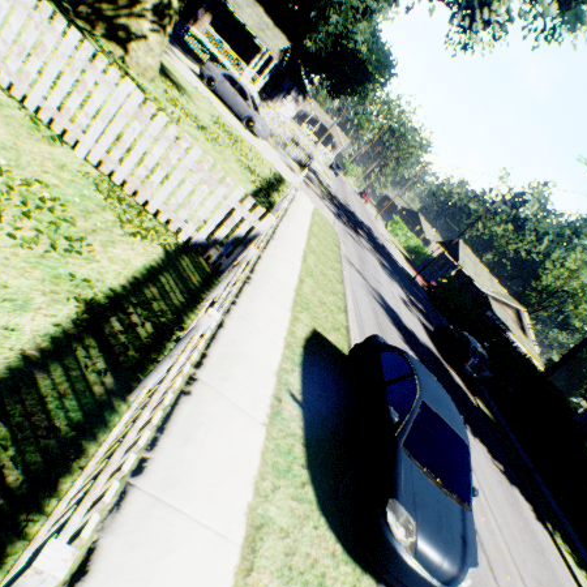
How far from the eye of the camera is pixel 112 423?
3.97 m

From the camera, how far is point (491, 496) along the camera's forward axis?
33.1 feet

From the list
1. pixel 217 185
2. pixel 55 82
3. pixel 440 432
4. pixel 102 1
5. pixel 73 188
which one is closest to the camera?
pixel 440 432

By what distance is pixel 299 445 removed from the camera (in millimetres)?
5564

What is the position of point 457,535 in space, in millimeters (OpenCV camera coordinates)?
(2064, 3055, 4784)

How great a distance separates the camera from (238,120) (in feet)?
87.0

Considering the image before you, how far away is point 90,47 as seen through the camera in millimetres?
7044

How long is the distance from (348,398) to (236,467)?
3.01 meters

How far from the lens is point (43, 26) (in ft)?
23.1

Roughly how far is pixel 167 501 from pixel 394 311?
17098mm

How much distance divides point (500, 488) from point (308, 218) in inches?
531

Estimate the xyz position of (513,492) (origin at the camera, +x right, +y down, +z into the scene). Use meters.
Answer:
(6.96, 6.30, 11.93)

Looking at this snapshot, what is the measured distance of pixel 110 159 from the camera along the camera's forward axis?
24.8 ft

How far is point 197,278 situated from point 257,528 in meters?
4.42

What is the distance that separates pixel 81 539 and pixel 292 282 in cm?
914

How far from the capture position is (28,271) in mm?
4742

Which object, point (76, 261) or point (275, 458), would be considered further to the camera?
point (76, 261)

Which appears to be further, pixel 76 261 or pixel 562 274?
pixel 562 274

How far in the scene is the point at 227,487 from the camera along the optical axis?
4.16 m

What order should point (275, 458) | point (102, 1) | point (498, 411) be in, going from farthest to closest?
point (498, 411) > point (102, 1) > point (275, 458)

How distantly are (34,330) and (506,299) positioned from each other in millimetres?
54245

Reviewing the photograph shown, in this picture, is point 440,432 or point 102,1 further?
point 102,1

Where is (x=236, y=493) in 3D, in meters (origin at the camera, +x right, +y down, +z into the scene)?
(-0.57, 2.05, 4.17)
